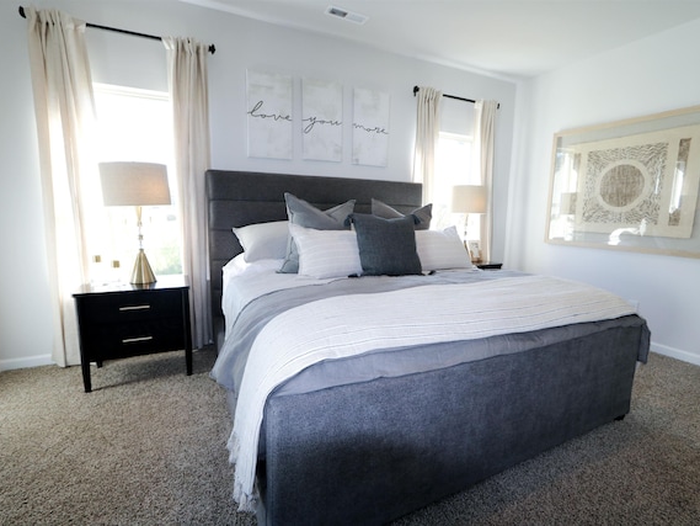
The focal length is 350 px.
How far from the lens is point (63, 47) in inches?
92.2

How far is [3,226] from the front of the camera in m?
2.42

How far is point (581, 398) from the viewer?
5.42 ft

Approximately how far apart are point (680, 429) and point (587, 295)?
0.99m

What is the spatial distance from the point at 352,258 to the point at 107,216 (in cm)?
190

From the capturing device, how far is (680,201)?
2659 mm

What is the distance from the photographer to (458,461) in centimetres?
134

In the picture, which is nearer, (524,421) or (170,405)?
(524,421)

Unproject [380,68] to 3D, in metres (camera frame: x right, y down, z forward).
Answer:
(0.30, -1.84, 3.29)

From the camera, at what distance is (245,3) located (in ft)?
8.65

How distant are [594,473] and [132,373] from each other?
9.08ft

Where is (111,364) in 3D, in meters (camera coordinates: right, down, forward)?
(-1.73, 0.73, 2.62)

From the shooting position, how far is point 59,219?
248 cm

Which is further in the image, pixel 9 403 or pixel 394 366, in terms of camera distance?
pixel 9 403

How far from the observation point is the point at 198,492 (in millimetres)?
1442

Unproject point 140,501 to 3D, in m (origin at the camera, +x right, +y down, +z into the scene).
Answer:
(-0.81, 0.93, 1.39)

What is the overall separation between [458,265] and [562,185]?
1942 mm

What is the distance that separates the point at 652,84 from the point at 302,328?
12.1 feet

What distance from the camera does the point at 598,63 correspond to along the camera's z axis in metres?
3.23

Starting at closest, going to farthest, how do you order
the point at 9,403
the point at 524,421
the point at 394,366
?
1. the point at 394,366
2. the point at 524,421
3. the point at 9,403

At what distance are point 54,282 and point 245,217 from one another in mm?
1329

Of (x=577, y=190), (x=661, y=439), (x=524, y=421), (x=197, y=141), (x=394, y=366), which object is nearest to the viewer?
(x=394, y=366)
